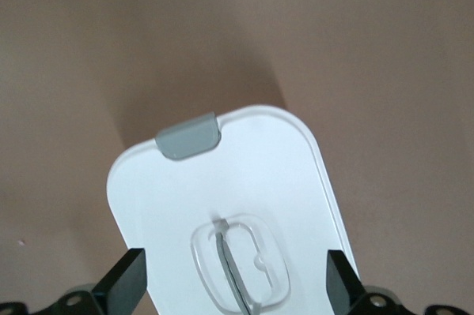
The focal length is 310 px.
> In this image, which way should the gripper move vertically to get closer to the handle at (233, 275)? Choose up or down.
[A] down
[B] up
A
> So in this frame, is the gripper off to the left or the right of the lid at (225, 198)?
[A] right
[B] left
A
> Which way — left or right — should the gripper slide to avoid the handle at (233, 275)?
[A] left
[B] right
B
